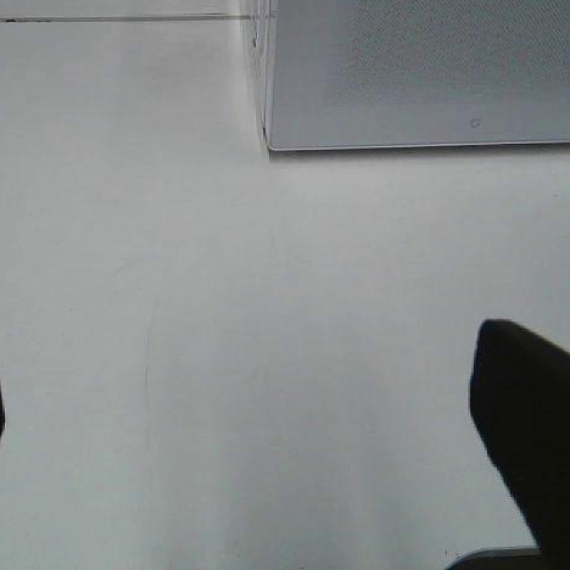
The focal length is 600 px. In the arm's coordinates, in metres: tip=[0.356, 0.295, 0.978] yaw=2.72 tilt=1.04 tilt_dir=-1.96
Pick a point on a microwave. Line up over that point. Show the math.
Microwave: pixel (363, 65)
Spot straight below the gripper: below the image
Offset right in the image ≈ 0.094 m
Offset up in the image ≈ 0.355 m
Image right, in the arm's axes = (cos(yaw), sin(yaw)) = (cos(2.72), sin(2.72)) = (-0.912, 0.409)
Image up, in the arm's axes = (-sin(yaw), cos(yaw)) = (-0.409, -0.912)
Move = offset right × image right + offset up × image up = 0.094 × (-0.912, 0.409) + 0.355 × (-0.409, -0.912) = (-0.231, -0.285) m
New position = tip + move = (0.356, 0.295) + (-0.231, -0.285) = (0.125, 0.010) m
Distance to move = √((-0.231)² + (-0.285)²) = 0.367 m
Lined up to begin with (within 0.02 m)? 0.367 ≥ 0.02, so no
